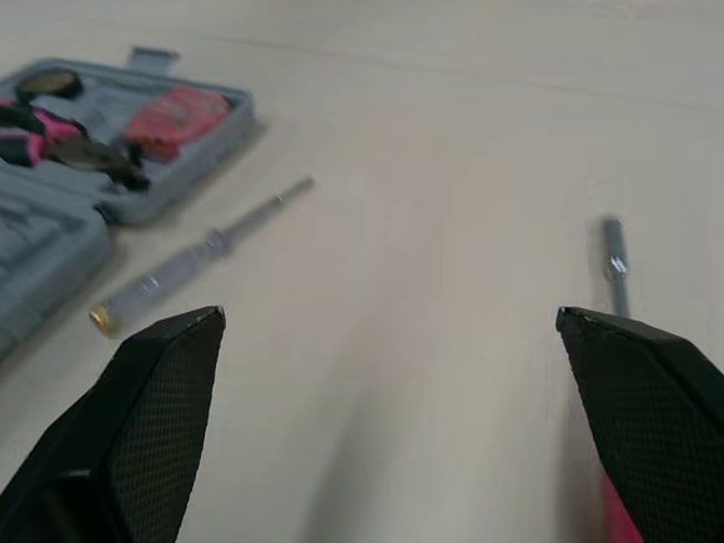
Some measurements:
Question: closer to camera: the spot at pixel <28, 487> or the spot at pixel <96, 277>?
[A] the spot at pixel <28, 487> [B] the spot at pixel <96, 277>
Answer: [A] the spot at pixel <28, 487>

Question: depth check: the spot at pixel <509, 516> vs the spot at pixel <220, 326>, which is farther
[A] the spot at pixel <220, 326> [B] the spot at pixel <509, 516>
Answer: [B] the spot at pixel <509, 516>

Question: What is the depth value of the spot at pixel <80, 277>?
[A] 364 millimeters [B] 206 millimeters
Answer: [B] 206 millimeters

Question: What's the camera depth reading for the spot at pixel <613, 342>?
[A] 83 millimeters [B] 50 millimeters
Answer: [A] 83 millimeters

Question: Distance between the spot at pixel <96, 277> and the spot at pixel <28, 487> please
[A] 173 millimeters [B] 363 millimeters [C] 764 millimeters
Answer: [A] 173 millimeters

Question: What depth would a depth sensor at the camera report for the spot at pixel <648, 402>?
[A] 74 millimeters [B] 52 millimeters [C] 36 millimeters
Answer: [A] 74 millimeters

